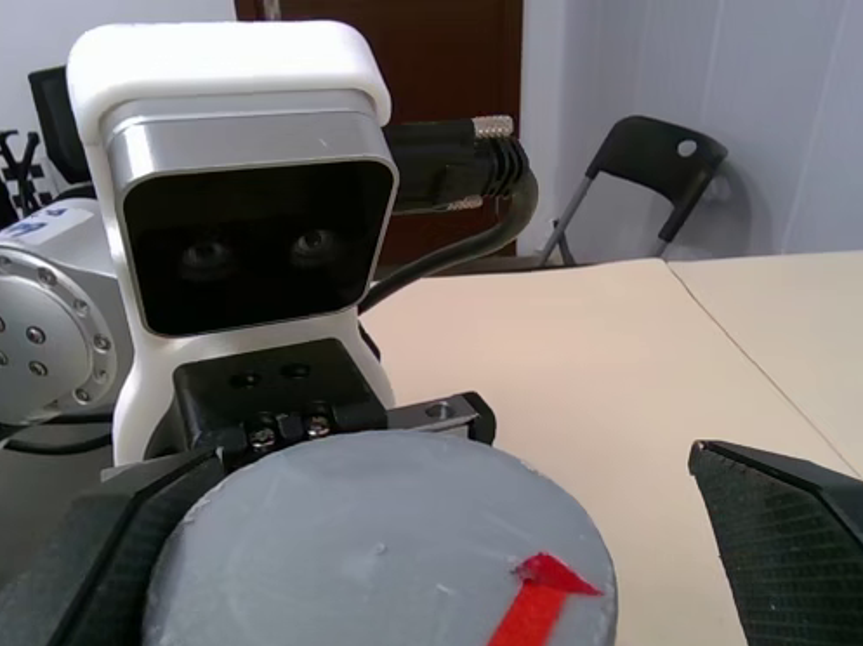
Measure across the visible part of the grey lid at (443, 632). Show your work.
True span ≈ 4.5 cm
Edge pixels: (144, 632), (613, 632)
Span in pixels = 613 - 144 = 469 px
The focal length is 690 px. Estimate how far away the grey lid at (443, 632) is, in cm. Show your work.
Depth = focal length × true span / span in pixels = 690 × 4.5 / 469 = 6.6 cm
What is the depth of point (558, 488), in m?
0.080
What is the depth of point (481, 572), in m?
0.068
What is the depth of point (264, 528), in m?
0.075
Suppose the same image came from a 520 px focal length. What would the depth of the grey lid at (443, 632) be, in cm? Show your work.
Depth = focal length × true span / span in pixels = 520 × 4.5 / 469 = 5.0 cm
